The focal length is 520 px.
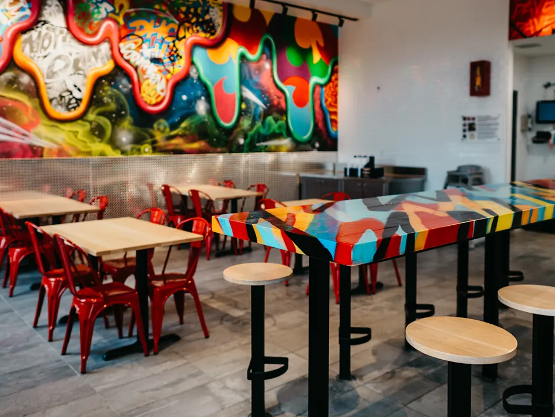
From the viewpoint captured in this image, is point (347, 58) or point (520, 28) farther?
point (347, 58)

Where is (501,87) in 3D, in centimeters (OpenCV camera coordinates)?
(306, -165, 705)

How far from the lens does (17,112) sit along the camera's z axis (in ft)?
19.6

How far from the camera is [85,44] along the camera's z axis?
6454 millimetres

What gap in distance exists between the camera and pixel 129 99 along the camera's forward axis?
6.89 metres

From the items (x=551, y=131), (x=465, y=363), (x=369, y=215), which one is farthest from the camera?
(x=551, y=131)

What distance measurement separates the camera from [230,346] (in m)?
3.60

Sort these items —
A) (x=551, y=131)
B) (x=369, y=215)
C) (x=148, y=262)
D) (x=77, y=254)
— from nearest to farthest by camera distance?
(x=369, y=215), (x=148, y=262), (x=77, y=254), (x=551, y=131)

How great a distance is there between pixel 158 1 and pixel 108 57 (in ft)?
3.69

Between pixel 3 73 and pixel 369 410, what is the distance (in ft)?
17.8

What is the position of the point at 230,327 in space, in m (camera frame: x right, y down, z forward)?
(-0.36, 0.91, 3.96)

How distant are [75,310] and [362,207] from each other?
7.04ft

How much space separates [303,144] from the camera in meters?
9.05

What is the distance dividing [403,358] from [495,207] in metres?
1.24

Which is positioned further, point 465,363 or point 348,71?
point 348,71

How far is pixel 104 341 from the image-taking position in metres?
3.72

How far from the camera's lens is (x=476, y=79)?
7.22 m

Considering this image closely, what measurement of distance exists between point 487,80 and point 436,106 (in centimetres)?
89

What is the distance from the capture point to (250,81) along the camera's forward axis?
8.22 meters

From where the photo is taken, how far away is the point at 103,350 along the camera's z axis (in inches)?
140

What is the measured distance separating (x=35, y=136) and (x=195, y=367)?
4.14 metres

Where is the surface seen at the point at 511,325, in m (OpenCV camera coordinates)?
(1.80, 0.90, 3.98)

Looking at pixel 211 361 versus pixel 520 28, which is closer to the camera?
pixel 211 361
